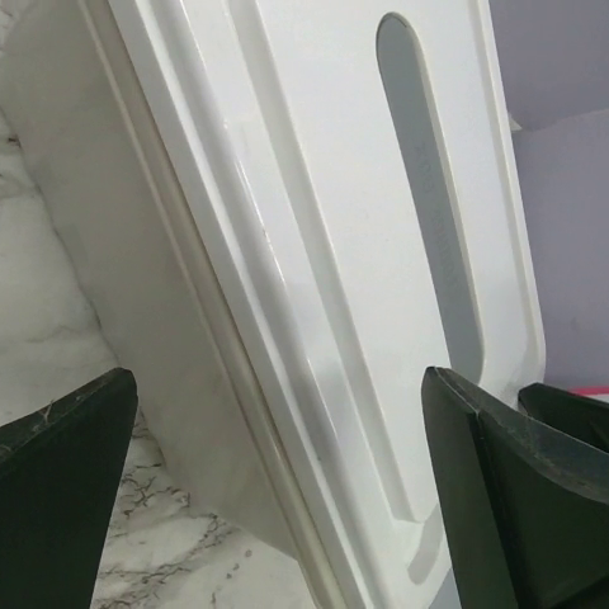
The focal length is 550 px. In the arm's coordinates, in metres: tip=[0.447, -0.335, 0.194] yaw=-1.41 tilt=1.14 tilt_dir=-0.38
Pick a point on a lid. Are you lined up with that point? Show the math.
Lid: pixel (327, 102)
Where the gripper would land if lowered vertically: (24, 356)
Gap right in the picture ≈ 0.038 m
Gap up in the picture ≈ 0.092 m
Picture right, in the arm's axes = (cos(yaw), sin(yaw)) = (cos(-1.41), sin(-1.41)) = (0.160, -0.987)
Picture up, in the arm's axes = (-sin(yaw), cos(yaw)) = (0.987, 0.160)
Move = gap right × picture right + gap up × picture up = 0.038 × (0.160, -0.987) + 0.092 × (0.987, 0.160) = (0.097, -0.023) m
New position = tip + move = (0.447, -0.335) + (0.097, -0.023) = (0.544, -0.358) m
Distance to move = √(0.097² + (-0.023)²) = 0.100 m
Lined up (within 0.02 m)? 0.100 ≥ 0.02, so no
